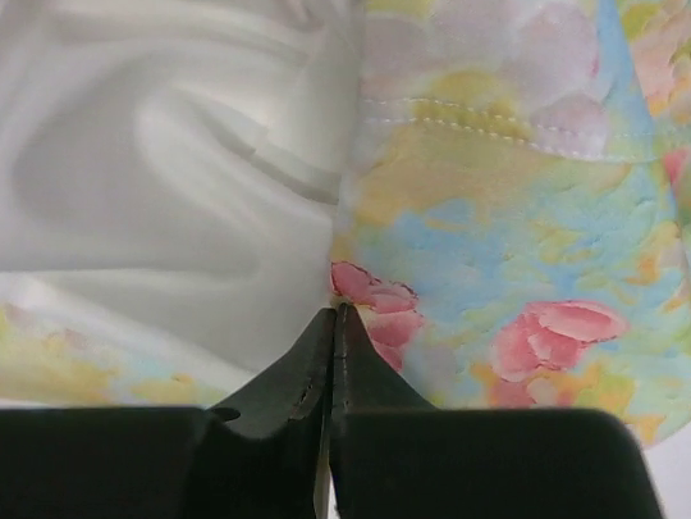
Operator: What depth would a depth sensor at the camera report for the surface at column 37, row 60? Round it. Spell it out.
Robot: Twelve centimetres.
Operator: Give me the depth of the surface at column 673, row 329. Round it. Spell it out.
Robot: Fifteen centimetres.
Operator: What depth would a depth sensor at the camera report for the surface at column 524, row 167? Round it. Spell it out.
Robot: Thirteen centimetres.
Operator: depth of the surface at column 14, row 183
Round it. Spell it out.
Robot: Thirteen centimetres.
